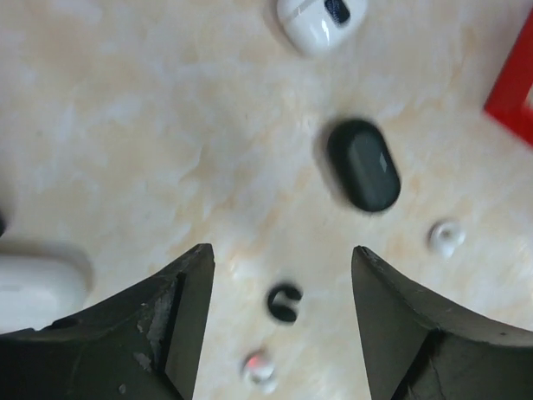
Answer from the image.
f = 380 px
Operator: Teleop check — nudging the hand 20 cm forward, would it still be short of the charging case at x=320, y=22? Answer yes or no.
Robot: No.
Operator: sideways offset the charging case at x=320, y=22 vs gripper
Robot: 2.4 cm right.
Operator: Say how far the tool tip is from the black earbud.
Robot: About 11.6 cm.
